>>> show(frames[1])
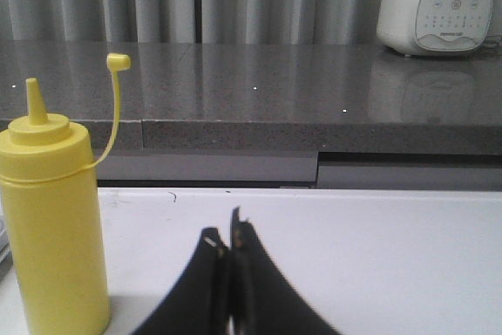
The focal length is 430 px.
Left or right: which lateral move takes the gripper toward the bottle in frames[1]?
Left.
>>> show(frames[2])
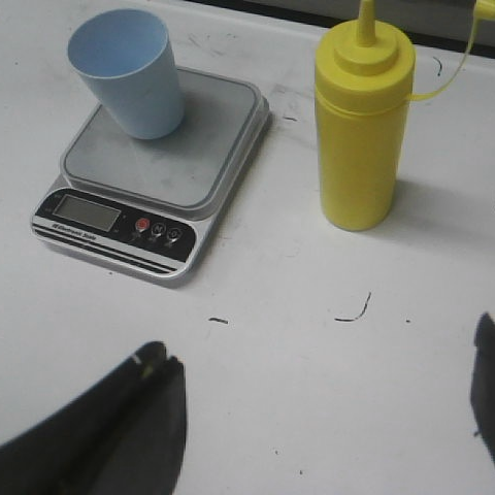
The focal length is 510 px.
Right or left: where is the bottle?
Right.
